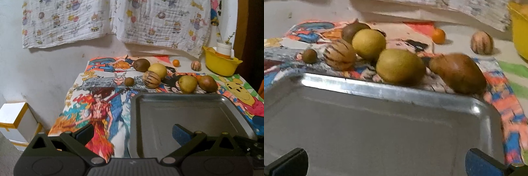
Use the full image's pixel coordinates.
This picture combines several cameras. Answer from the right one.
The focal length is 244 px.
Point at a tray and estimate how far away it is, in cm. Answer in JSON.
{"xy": [488, 124], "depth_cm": 25.0}
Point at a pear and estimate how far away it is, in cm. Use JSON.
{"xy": [400, 65], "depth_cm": 33.0}
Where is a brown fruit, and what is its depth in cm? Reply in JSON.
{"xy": [458, 73], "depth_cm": 32.0}
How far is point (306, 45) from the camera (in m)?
0.506
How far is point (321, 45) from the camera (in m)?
0.501
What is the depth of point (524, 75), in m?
0.391
